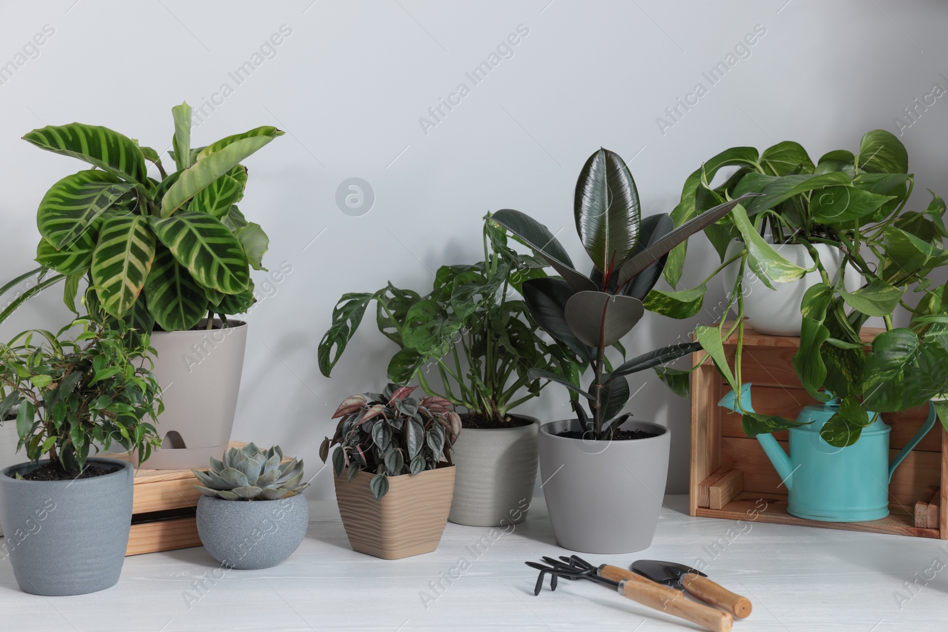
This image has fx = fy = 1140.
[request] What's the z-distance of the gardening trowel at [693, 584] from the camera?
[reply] 1276 millimetres or so.
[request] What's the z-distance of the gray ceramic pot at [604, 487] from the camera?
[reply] 1396 millimetres or so.
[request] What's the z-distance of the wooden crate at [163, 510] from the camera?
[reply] 1452 millimetres or so.
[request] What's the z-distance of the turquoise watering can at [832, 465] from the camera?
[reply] 1517 millimetres or so.
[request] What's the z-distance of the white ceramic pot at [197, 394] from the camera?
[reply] 1428 millimetres or so.
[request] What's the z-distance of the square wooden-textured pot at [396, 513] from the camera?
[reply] 1395 millimetres or so.
